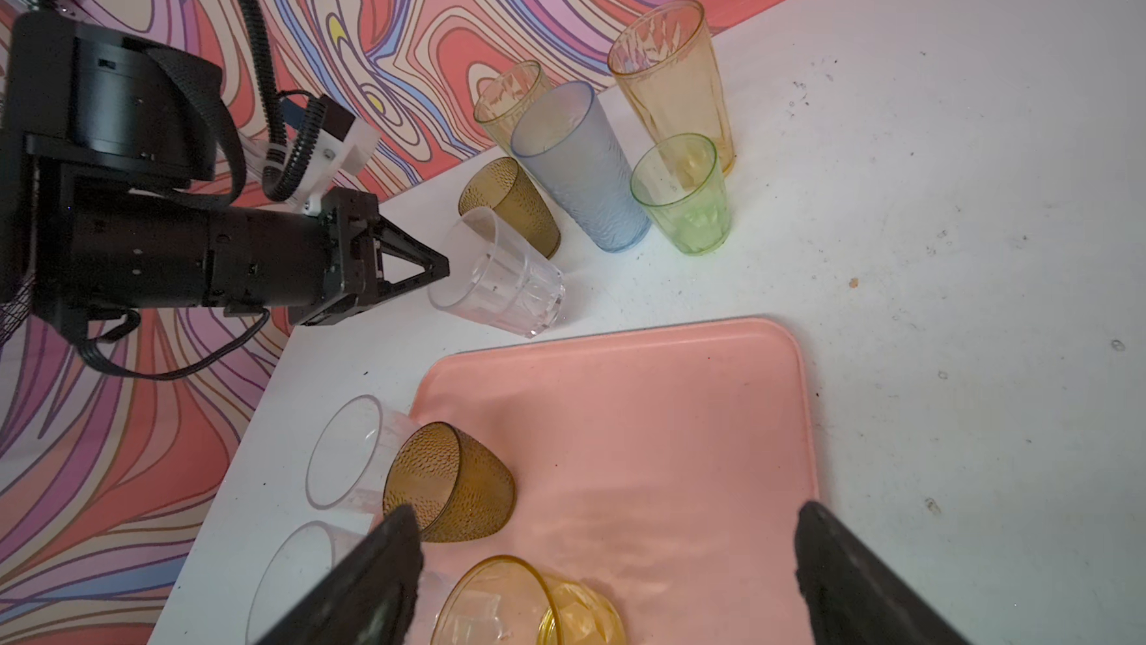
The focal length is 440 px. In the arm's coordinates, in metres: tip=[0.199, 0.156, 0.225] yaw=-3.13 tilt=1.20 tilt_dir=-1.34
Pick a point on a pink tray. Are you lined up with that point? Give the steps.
Pink tray: at (648, 432)
Spot straight below the gripper: (784, 598)
Error right in the picture ≈ -0.072 m
Error up in the picture ≈ 0.100 m
Picture right, in the arm's axes = (cos(yaw), sin(yaw)) = (cos(-3.13), sin(-3.13)) = (-1.000, -0.012)
Picture up, in the arm's axes = (-sin(yaw), cos(yaw)) = (0.012, -1.000)
Move = error right × picture right + error up × picture up = -0.072 × (-1.000, -0.012) + 0.100 × (0.012, -1.000) = (0.073, -0.099) m
New position = tip + move = (0.199, 0.156) + (0.073, -0.099) = (0.272, 0.057) m
Distance to move = √(0.073² + (-0.099)²) = 0.123 m
Lined up (within 0.02 m)? 0.123 ≥ 0.02, so no
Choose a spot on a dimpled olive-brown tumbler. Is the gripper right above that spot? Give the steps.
Dimpled olive-brown tumbler: at (536, 223)
Spot straight below the gripper: (784, 598)
Error right in the picture ≈ -0.157 m
Error up in the picture ≈ 0.305 m
Picture right, in the arm's axes = (cos(yaw), sin(yaw)) = (cos(-3.13), sin(-3.13)) = (-1.000, -0.012)
Picture up, in the arm's axes = (-sin(yaw), cos(yaw)) = (0.012, -1.000)
Move = error right × picture right + error up × picture up = -0.157 × (-1.000, -0.012) + 0.305 × (0.012, -1.000) = (0.161, -0.303) m
New position = tip + move = (0.199, 0.156) + (0.161, -0.303) = (0.360, -0.147) m
Distance to move = √(0.161² + (-0.303)²) = 0.343 m
Lined up (within 0.02 m)? 0.343 ≥ 0.02, so no
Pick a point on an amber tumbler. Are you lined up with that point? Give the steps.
Amber tumbler: at (449, 475)
Spot straight below the gripper: (784, 598)
Error right in the picture ≈ -0.189 m
Error up in the picture ≈ 0.070 m
Picture right, in the arm's axes = (cos(yaw), sin(yaw)) = (cos(-3.13), sin(-3.13)) = (-1.000, -0.012)
Picture up, in the arm's axes = (-sin(yaw), cos(yaw)) = (0.012, -1.000)
Move = error right × picture right + error up × picture up = -0.189 × (-1.000, -0.012) + 0.070 × (0.012, -1.000) = (0.190, -0.068) m
New position = tip + move = (0.199, 0.156) + (0.190, -0.068) = (0.389, 0.088) m
Distance to move = √(0.190² + (-0.068)²) = 0.202 m
Lined up (within 0.02 m)? 0.202 ≥ 0.02, so no
